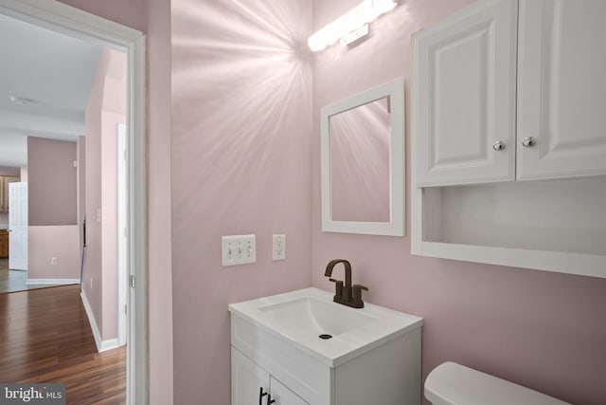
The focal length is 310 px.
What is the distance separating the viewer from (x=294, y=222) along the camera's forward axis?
5.17 feet

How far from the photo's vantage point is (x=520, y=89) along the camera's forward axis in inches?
29.0

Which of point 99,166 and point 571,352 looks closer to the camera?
point 571,352

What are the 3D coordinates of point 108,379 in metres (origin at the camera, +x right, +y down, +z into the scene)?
(-1.44, 1.31, 2.30)

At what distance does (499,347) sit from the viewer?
0.95 metres

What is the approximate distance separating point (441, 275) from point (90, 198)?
12.4 feet

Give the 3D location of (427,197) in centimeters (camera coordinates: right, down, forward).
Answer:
(40, -2, 99)

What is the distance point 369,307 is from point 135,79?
1445 mm

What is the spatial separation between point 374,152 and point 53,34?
2611 mm

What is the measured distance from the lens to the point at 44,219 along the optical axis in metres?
5.43

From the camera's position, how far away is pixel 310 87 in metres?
1.64

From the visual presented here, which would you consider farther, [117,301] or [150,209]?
[117,301]

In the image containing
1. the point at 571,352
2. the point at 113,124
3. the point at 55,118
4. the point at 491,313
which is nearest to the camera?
the point at 571,352

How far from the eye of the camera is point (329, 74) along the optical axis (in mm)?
1551

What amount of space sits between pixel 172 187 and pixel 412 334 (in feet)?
3.40

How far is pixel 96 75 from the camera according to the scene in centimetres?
312

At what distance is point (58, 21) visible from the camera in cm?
123

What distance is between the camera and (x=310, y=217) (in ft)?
5.39

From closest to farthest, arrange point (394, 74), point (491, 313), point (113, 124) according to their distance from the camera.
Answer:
point (491, 313) → point (394, 74) → point (113, 124)

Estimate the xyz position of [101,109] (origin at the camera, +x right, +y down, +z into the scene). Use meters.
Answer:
(-1.76, -0.81, 2.74)

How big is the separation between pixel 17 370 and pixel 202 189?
247cm

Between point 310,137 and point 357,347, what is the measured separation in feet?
3.51

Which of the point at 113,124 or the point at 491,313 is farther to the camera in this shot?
the point at 113,124
